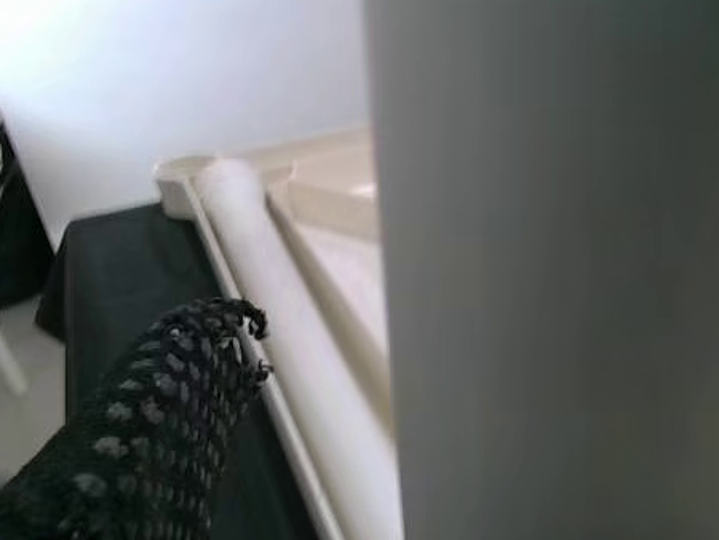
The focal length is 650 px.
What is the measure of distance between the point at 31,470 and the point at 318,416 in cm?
16.5

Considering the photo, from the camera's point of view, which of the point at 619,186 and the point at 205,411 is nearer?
the point at 619,186

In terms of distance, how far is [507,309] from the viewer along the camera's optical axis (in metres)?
0.06

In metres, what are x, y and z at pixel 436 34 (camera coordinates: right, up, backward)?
(0.007, 0.021, -0.057)

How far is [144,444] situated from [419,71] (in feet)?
0.15

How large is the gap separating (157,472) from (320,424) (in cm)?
15.9

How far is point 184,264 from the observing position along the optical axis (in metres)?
0.40

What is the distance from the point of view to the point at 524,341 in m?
0.06

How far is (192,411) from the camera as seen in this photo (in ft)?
0.24

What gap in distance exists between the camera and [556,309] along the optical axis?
0.06 m

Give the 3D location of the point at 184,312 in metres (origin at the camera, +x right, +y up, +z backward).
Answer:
(-0.024, -0.006, -0.089)

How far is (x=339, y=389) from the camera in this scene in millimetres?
236

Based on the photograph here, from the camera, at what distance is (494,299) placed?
6.3 cm

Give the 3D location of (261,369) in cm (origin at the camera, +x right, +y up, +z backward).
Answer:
(-1.4, -1.5, -9.7)

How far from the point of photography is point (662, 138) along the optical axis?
4.9 cm

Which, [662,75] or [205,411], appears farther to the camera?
[205,411]

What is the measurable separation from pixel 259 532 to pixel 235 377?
0.478ft

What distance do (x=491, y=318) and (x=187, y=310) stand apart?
0.04m

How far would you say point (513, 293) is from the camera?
6.1 centimetres

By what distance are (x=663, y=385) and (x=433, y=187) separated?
0.092 feet

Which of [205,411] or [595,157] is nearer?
[595,157]
